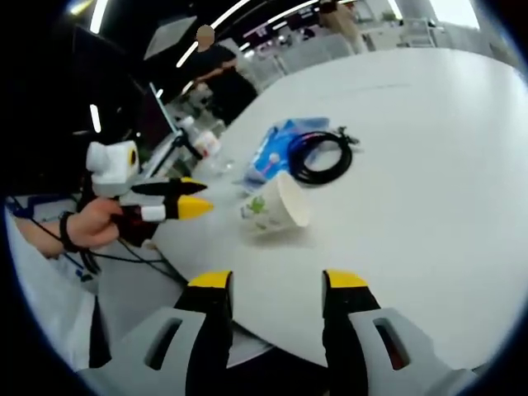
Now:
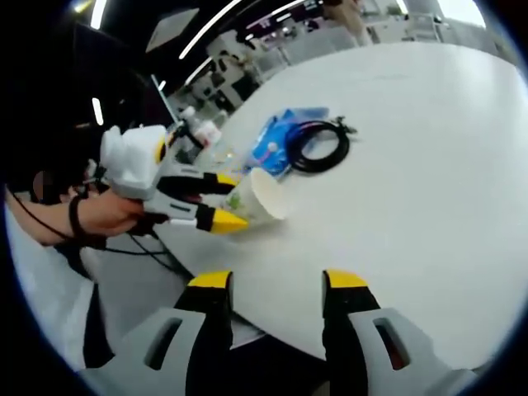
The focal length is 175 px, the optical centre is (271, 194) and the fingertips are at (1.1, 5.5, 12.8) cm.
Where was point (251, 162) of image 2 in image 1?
[252, 174]
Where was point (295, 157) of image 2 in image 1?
[298, 169]
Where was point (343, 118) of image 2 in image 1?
[345, 128]
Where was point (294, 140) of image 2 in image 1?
[296, 151]
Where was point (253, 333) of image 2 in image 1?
[259, 347]
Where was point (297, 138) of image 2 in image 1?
[299, 148]
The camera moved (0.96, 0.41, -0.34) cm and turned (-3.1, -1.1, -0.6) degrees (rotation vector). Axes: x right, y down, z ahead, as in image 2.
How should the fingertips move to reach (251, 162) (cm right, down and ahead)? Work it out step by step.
Same point in image 1: (252, 174)
Lens distortion: small
Without the rotation = (252, 174) rotated by (3.1, 1.1, 0.6) degrees = (256, 164)
Disparity in x = 256 - 251 = 5 px, too small to triangulate
Estimated depth ~ 30.8 cm
Right of the camera = (x - centre x) * depth / focal length = (251 - 271) * 30.8 / 175 = -3.5 cm
Down from the camera = (y - centre y) * depth / focal length = (162 - 194) * 30.8 / 175 = -5.6 cm
From the fingertips = (right, down, depth) - fingertips = (-3.5, -5.6, 30.8) - (1.1, 5.5, 12.8) = (-4.6, -11.1, 18.0) cm
Is that point where the fingertips would close? no
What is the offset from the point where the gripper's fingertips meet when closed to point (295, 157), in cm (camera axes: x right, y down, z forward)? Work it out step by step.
Same point in image 1: (298, 169)
Lens distortion: small
Without the rotation = (298, 169) rotated by (3.1, 1.1, 0.6) degrees = (302, 159)
Disparity in x = 302 - 295 = 7 px, too small to triangulate
Estimated depth ~ 27.4 cm
Right of the camera = (x - centre x) * depth / focal length = (295 - 271) * 27.4 / 175 = 3.8 cm
Down from the camera = (y - centre y) * depth / focal length = (157 - 194) * 27.4 / 175 = -5.8 cm
From the fingertips = (right, down, depth) - fingertips = (3.8, -5.8, 27.4) - (1.1, 5.5, 12.8) = (2.7, -11.3, 14.6) cm
Is that point where the fingertips would close? no
